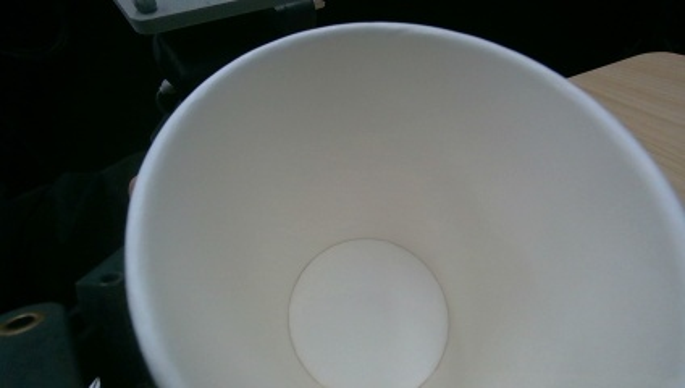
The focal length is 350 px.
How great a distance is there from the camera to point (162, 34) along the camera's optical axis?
0.11 meters

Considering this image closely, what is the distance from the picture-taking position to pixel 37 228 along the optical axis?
0.897ft

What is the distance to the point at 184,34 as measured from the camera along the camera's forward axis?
118mm

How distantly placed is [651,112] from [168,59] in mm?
476

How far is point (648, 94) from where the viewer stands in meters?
0.41

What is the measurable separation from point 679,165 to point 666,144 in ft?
0.12

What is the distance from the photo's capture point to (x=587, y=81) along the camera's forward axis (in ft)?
1.54

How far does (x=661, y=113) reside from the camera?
0.37 m

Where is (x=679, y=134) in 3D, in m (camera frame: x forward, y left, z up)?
(0.339, -0.327, 0.057)

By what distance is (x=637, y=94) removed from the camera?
41.5 cm

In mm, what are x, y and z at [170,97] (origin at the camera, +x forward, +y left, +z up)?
(158, 77, 43)

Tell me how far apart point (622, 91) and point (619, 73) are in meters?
0.06

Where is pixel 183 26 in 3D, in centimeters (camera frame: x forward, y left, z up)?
(11.4, 5.2, 5.4)

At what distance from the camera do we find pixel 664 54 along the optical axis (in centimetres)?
47.5

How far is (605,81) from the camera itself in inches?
18.03
